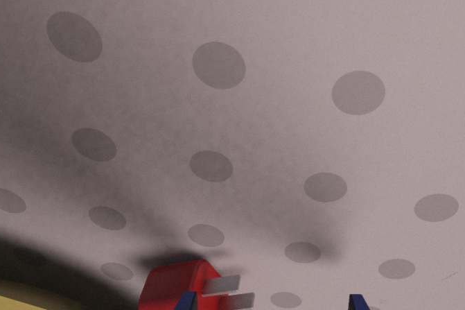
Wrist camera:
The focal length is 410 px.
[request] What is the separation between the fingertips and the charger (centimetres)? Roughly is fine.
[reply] 3 centimetres.
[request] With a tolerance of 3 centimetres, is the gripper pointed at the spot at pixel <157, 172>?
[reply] No.
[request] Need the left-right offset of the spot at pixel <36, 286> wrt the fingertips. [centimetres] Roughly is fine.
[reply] Left: 11 centimetres.
